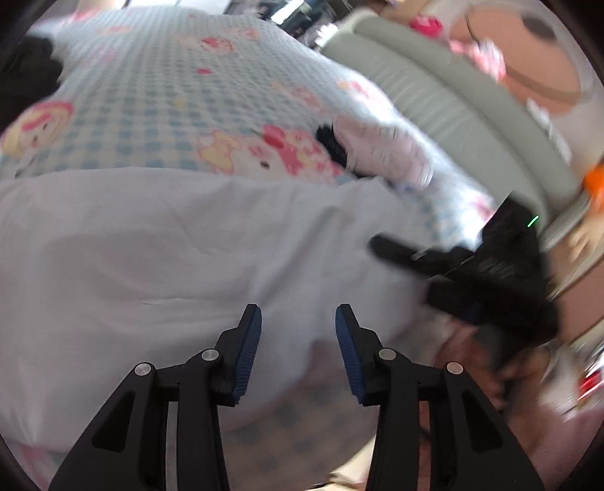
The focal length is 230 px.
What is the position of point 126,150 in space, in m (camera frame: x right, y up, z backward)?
(-0.154, 0.091, -0.155)

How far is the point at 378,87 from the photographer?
77.5 cm

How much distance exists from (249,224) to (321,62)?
852mm

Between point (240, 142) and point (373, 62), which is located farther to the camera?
point (373, 62)

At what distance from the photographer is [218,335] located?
10.6 cm

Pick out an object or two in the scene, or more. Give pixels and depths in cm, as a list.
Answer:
- grey padded headboard (434, 94): 63.7 cm
- blue-checked cartoon blanket (151, 94): 21.7 cm
- pale lavender garment (170, 257): 11.7 cm

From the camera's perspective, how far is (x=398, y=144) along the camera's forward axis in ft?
1.120

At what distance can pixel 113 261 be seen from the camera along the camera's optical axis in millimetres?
96

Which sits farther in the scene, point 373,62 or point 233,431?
point 373,62

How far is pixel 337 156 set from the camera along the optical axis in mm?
323

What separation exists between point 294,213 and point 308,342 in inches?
3.67

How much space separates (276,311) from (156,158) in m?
0.168

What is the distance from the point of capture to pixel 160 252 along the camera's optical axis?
115 millimetres

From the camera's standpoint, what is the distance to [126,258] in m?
0.102

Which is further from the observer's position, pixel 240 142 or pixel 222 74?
pixel 222 74

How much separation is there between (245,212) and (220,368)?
11.0cm

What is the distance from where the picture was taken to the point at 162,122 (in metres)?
0.198

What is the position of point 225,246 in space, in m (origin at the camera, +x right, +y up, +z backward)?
(-0.043, 0.003, -0.138)
